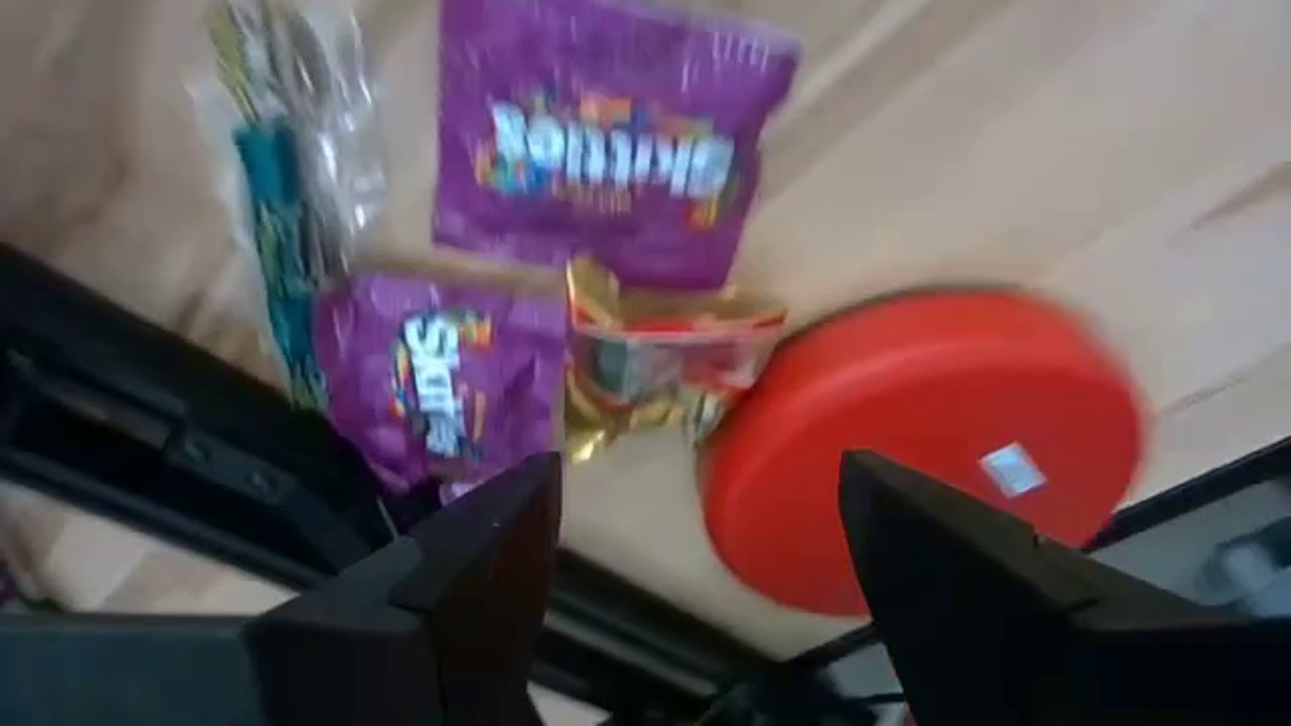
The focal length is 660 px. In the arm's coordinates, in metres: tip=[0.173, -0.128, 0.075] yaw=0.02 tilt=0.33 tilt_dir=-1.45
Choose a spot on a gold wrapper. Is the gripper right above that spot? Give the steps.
Gold wrapper: pixel (656, 364)
Going straight down, the gripper lands at: (677, 245)
Gap right in the image ≈ -0.007 m
Gap up in the image ≈ -0.027 m
Image right, in the arm's axes = (cos(yaw), sin(yaw)) = (cos(0.02), sin(0.02)) = (1.000, 0.020)
Image up, in the arm's axes = (-sin(yaw), cos(yaw)) = (-0.020, 1.000)
Move = gap right * image right + gap up * image up = -0.007 * (1.000, 0.020) + (-0.027) * (-0.020, 1.000) = (-0.006, -0.027) m
New position = tip + move = (0.173, -0.128) + (-0.006, -0.027) = (0.167, -0.155) m
Length of the move = sqrt((-0.006)^2 + (-0.027)^2) = 0.028 m
Lined up (within 0.02 m)? 0.028 >= 0.02, so no
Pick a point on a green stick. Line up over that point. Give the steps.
Green stick: pixel (273, 202)
Going straight down, the gripper lands at: (677, 245)
Gap right in the image ≈ -0.102 m
Gap up in the image ≈ 0.014 m
Image right, in the arm's axes = (cos(yaw), sin(yaw)) = (cos(0.02), sin(0.02)) = (1.000, 0.020)
Image up, in the arm's axes = (-sin(yaw), cos(yaw)) = (-0.020, 1.000)
Move = gap right * image right + gap up * image up = -0.102 * (1.000, 0.020) + 0.014 * (-0.020, 1.000) = (-0.102, 0.012) m
New position = tip + move = (0.173, -0.128) + (-0.102, 0.012) = (0.071, -0.116) m
Length of the move = sqrt((-0.102)^2 + 0.012^2) = 0.103 m
Lined up before the move (within 0.02 m)? 0.103 >= 0.02, so no
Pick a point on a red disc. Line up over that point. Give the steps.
Red disc: pixel (918, 444)
Going straight down, the gripper lands at: (677, 245)
Gap right in the image ≈ 0.072 m
Gap up in the image ≈ -0.056 m
Image right, in the arm's axes = (cos(yaw), sin(yaw)) = (cos(0.02), sin(0.02)) = (1.000, 0.020)
Image up, in the arm's axes = (-sin(yaw), cos(yaw)) = (-0.020, 1.000)
Move = gap right * image right + gap up * image up = 0.072 * (1.000, 0.020) + (-0.056) * (-0.020, 1.000) = (0.073, -0.055) m
New position = tip + move = (0.173, -0.128) + (0.073, -0.055) = (0.246, -0.183) m
Length of the move = sqrt(0.073^2 + (-0.055)^2) = 0.091 m
Lined up before the move (within 0.02 m)? 0.091 >= 0.02, so no
